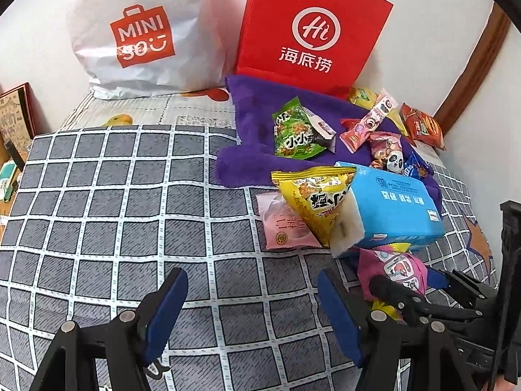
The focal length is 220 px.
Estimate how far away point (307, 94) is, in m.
0.347
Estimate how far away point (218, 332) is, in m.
0.149
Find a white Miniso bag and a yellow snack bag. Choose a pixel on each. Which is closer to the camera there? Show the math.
White Miniso bag: at (127, 58), depth ~ 23.0 cm
Yellow snack bag: at (314, 193), depth ~ 18.1 cm
Comparison: 18.1 < 23.0
Closer to the camera: yellow snack bag
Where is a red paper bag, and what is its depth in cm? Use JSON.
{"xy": [312, 26], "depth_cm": 25.7}
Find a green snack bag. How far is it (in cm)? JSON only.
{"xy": [294, 134], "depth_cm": 25.1}
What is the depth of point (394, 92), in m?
0.469
